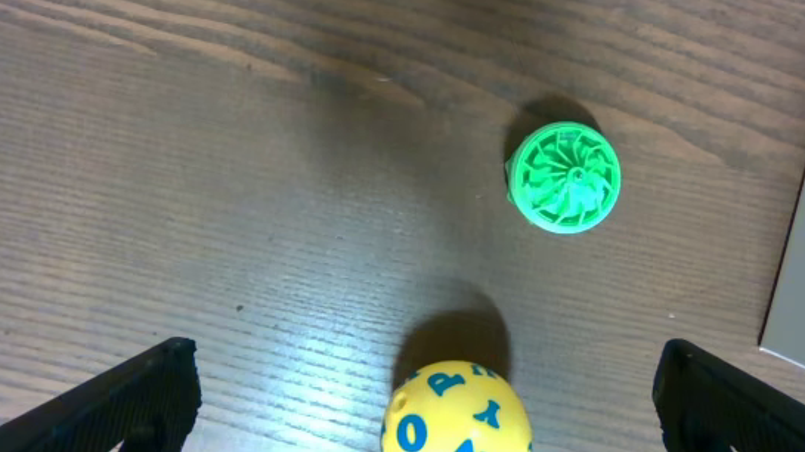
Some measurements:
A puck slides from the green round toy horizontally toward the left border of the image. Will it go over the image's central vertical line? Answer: yes
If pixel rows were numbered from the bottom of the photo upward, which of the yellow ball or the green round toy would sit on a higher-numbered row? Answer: the green round toy
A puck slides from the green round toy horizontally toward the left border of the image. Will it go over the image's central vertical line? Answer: yes
